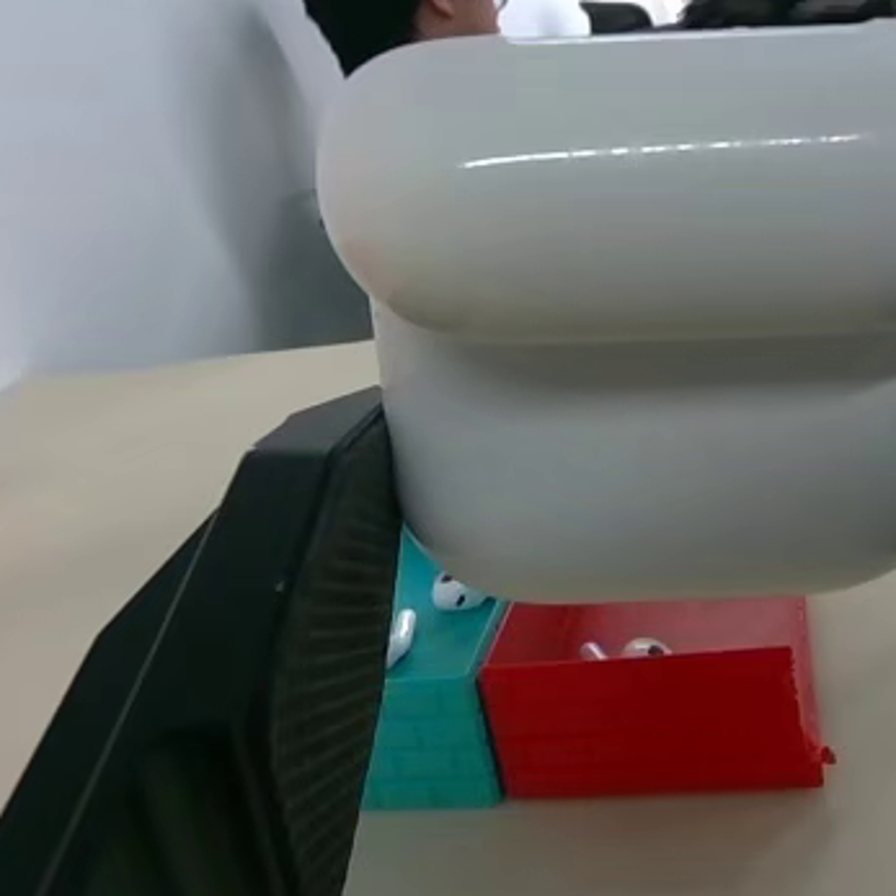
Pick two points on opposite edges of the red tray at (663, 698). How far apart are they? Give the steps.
Physical size ≈ 7.9 cm
Endpoints: (487, 702), (814, 695)
Size in pixels = √((814 − 487)² + (702 − 695)²) = 327 px
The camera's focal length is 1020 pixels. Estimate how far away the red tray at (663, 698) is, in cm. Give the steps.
Distance = focal length × physical size / size in pixels = 1020 × 7.9 / 327 = 24.6 cm
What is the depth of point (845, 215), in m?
0.071
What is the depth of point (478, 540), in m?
0.088
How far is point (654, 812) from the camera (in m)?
0.253
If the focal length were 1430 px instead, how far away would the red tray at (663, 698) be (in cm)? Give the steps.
Distance = focal length × physical size / size in pixels = 1430 × 7.9 / 327 = 34.5 cm
